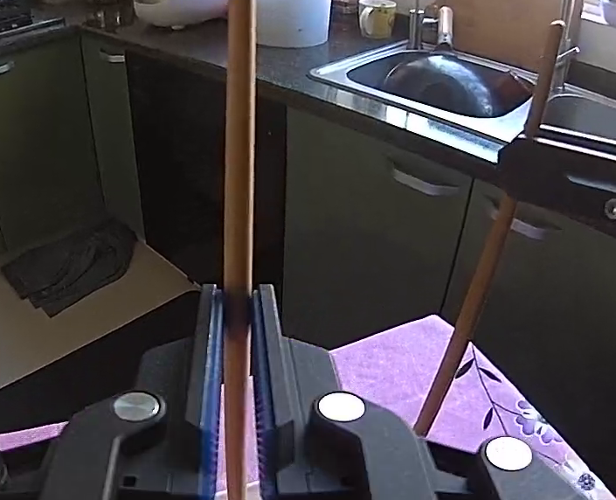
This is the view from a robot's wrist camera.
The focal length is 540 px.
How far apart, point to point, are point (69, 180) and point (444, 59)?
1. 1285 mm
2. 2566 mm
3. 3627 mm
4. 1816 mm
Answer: 1.
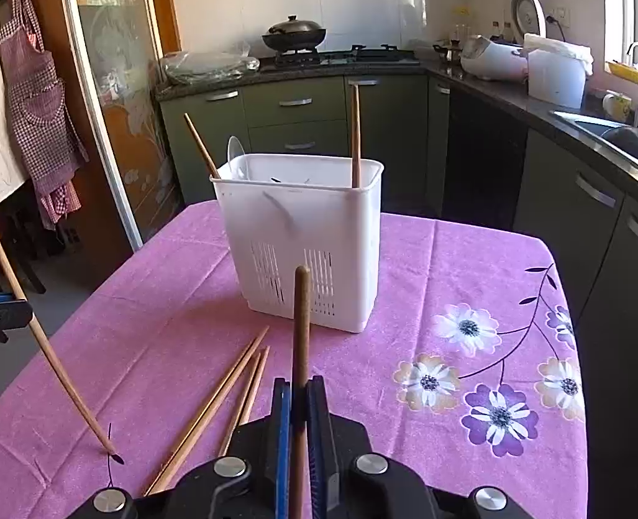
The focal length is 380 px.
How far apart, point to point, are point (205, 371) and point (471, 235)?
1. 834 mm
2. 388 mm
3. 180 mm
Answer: 2.
